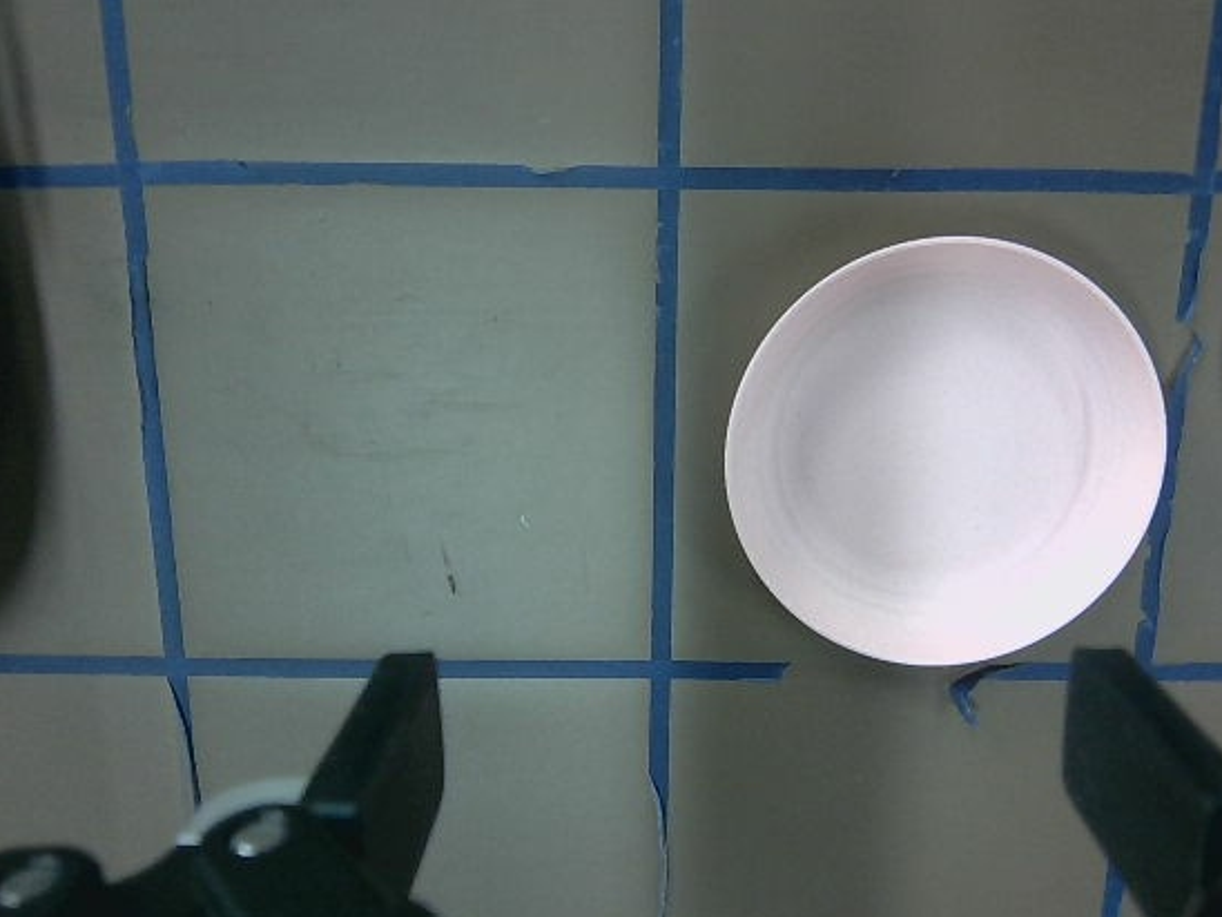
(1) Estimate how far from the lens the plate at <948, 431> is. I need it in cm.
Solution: The depth is 48.6 centimeters.
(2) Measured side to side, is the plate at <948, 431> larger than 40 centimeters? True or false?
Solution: False.
